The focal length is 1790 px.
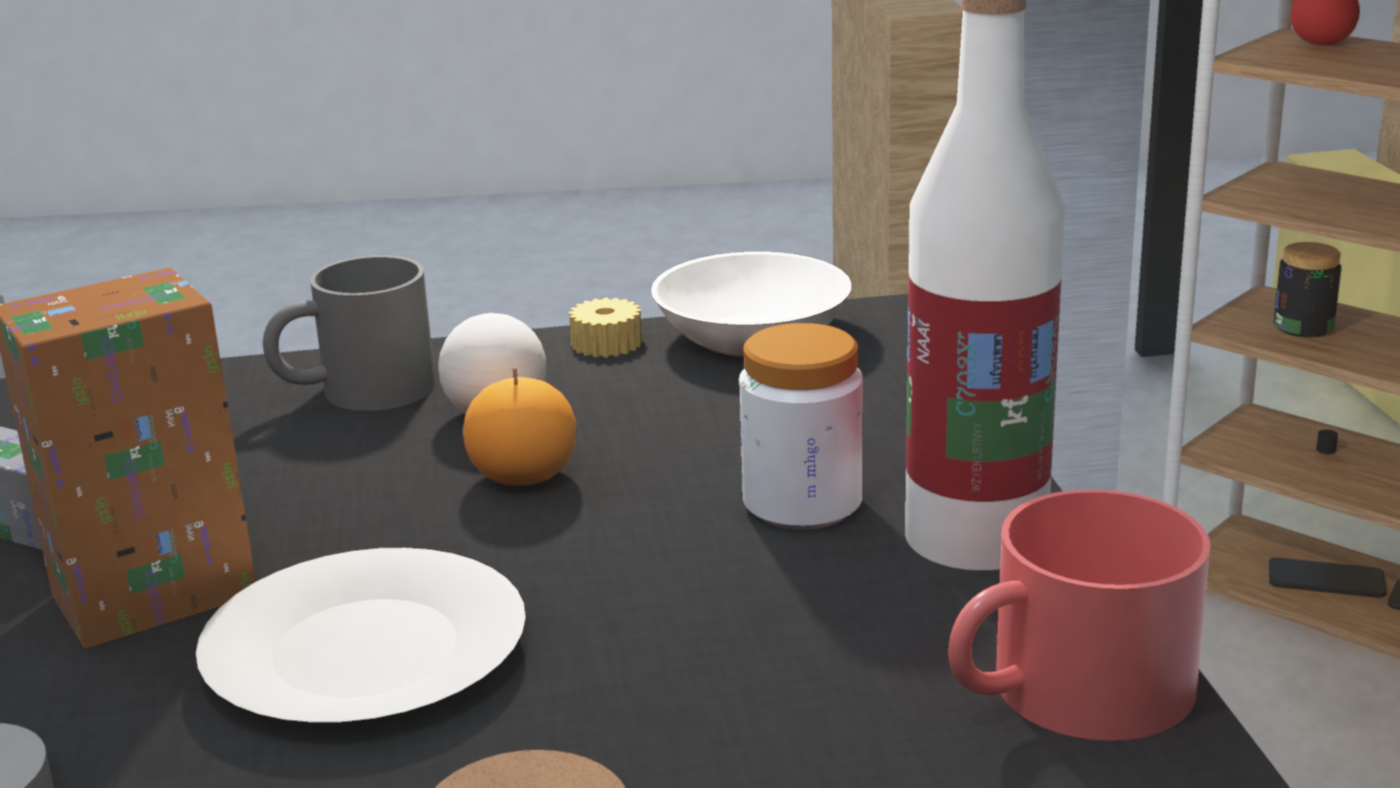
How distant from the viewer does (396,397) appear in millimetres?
1137

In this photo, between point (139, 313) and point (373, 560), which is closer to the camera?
point (139, 313)

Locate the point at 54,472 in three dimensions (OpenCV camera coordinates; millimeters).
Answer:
(-306, 37, 848)

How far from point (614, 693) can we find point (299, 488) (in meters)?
0.294

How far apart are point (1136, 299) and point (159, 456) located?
289.3cm

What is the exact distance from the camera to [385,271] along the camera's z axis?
1.170 m

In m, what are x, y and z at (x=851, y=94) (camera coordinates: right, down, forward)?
(0.288, -0.568, 3.389)

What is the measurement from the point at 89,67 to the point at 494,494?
11.321ft

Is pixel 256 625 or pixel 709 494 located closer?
pixel 256 625

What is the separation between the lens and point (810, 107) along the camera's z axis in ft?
13.923

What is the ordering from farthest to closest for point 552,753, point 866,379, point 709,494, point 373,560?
1. point 866,379
2. point 709,494
3. point 373,560
4. point 552,753

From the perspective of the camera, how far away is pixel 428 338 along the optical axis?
115.0cm

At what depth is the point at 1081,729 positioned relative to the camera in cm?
78.9

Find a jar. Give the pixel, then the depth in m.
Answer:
(801, 425), 0.941 m

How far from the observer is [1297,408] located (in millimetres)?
3049

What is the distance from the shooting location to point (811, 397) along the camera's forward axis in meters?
0.937

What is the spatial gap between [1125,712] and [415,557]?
0.371 meters

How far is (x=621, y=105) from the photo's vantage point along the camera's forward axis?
166.11 inches

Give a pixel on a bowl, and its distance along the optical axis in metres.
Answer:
[748,296], 1.259 metres
